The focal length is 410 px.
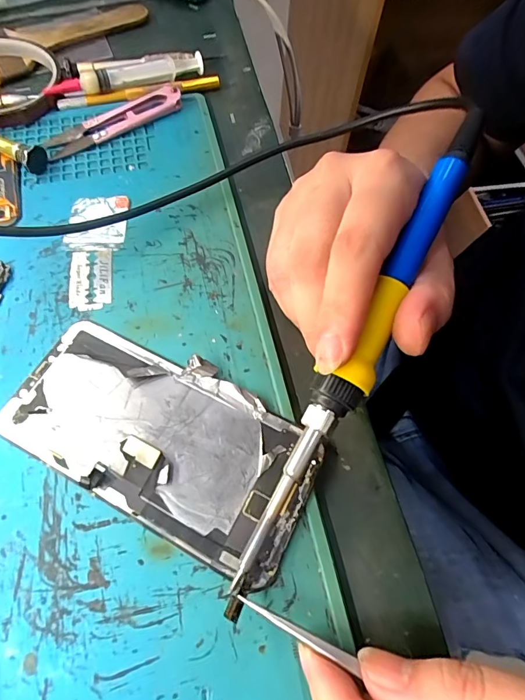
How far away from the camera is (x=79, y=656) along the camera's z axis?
5.88 inches

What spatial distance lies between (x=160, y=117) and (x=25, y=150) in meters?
0.09

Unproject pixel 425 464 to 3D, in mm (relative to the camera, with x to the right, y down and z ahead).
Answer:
(145, 102, 384)

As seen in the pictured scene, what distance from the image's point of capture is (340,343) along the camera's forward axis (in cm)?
15.0

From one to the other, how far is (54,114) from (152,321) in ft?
0.60

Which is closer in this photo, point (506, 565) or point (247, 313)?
point (247, 313)

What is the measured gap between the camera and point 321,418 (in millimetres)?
157

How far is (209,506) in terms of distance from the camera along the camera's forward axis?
6.73 inches

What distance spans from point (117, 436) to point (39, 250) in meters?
0.12

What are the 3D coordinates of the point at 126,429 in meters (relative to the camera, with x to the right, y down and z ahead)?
(-0.061, 0.035, 0.183)

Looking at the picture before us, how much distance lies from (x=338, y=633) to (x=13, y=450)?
151mm

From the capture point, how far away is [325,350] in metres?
0.15

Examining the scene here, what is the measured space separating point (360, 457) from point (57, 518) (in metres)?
0.13

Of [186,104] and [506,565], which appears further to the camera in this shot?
[506,565]

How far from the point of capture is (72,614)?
154 mm

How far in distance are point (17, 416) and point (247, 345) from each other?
0.364ft

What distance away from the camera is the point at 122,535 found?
0.17 m

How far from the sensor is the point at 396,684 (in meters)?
0.13

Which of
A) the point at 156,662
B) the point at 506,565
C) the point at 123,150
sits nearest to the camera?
the point at 156,662

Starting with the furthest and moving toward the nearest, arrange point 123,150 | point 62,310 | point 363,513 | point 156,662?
point 123,150, point 62,310, point 363,513, point 156,662

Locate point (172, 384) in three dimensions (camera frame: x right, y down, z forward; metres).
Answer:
(-0.043, 0.016, 0.194)

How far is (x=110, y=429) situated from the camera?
0.598 feet

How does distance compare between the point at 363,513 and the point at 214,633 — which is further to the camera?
the point at 363,513
